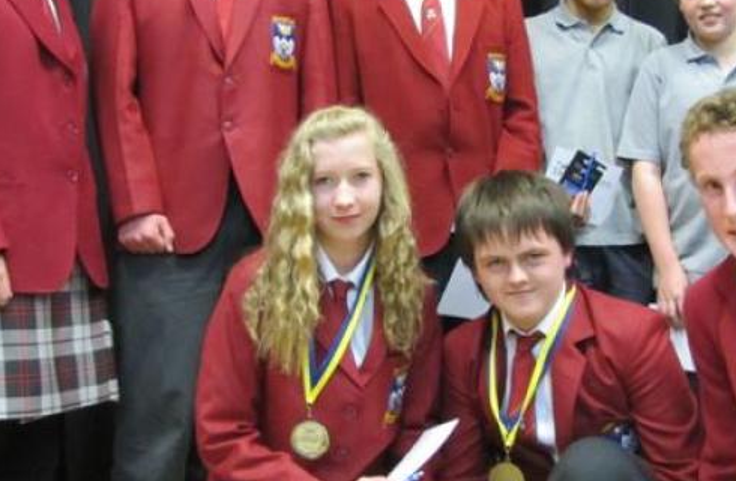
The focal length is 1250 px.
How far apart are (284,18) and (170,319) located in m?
0.60

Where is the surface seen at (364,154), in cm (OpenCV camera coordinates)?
(-1, -14, 199)

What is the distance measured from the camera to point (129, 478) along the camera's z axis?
2.37 metres

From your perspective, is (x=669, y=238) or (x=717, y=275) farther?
(x=669, y=238)

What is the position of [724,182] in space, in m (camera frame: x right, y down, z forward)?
(0.49, -0.08, 1.70)

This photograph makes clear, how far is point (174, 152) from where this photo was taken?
2.34 metres

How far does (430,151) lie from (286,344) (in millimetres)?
645

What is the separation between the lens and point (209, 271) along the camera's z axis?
2380mm

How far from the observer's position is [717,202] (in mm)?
1718

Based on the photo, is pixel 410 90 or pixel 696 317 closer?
pixel 696 317

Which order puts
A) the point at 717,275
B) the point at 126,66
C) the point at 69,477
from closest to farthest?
the point at 717,275 → the point at 126,66 → the point at 69,477

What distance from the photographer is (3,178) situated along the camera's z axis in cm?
206

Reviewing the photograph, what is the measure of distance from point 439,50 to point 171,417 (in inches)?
34.0

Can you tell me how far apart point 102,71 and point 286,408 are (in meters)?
0.80

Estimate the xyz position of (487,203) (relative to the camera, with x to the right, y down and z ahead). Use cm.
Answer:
(19, -6, 194)

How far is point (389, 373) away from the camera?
1.98 meters

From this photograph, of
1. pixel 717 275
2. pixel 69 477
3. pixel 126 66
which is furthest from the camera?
pixel 69 477

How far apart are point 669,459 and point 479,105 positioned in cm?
82

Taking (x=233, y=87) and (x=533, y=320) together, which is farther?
(x=233, y=87)

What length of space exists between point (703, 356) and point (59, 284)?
3.43 ft

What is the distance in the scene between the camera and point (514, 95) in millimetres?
2479

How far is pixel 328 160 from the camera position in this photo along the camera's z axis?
77.7 inches

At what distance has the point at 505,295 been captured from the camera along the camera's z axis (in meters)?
1.93
